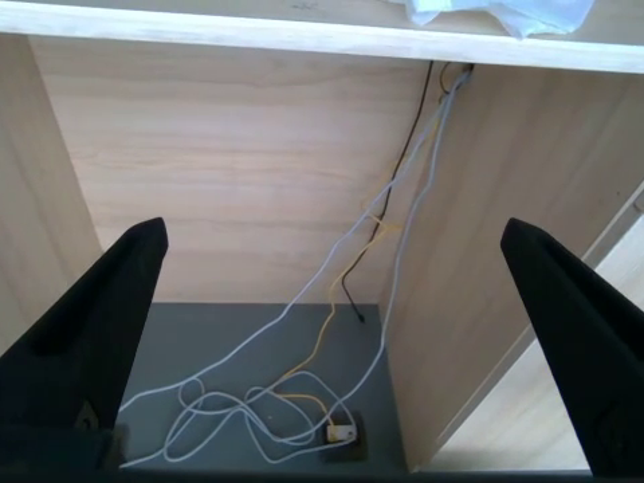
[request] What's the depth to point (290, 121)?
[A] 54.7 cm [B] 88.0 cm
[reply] [B] 88.0 cm
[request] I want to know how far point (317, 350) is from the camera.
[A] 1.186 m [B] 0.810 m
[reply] [A] 1.186 m
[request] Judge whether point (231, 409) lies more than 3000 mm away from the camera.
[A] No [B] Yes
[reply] [A] No
